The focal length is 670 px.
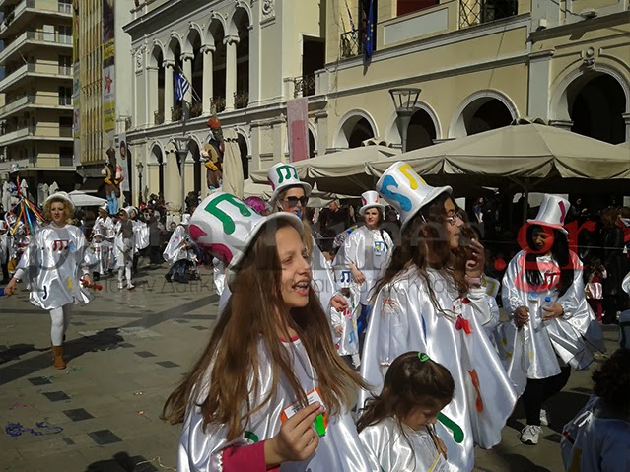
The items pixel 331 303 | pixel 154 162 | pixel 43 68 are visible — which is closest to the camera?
pixel 331 303

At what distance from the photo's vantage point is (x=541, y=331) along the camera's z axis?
5.64 metres

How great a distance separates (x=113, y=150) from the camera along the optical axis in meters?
44.6

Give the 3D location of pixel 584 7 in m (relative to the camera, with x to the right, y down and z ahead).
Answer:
(5.84, -4.97, 14.61)

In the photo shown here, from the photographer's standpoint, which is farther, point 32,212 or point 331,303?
point 32,212

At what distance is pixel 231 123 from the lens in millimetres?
29310

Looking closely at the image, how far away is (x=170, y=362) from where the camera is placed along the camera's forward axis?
826 cm

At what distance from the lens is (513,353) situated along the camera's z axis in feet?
18.3

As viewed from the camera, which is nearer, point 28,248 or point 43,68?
point 28,248

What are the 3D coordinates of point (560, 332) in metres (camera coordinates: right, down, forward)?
(2.06, 0.81, 5.65)

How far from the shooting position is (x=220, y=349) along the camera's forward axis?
7.20 feet

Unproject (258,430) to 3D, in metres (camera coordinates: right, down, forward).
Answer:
(-0.18, 0.62, 2.14)

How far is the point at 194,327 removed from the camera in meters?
10.7

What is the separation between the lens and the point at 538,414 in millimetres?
5591

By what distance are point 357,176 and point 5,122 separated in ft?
233

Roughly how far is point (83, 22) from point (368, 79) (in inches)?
1628

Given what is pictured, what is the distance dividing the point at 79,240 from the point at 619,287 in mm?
8112

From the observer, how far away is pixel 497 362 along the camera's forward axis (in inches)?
153

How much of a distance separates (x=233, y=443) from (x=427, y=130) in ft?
67.2

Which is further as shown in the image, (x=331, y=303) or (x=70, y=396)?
(x=70, y=396)

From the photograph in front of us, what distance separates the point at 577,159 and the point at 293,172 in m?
4.63

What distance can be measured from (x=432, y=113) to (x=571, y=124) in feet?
13.9

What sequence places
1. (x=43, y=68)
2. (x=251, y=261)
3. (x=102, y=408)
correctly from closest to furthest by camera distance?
(x=251, y=261) < (x=102, y=408) < (x=43, y=68)
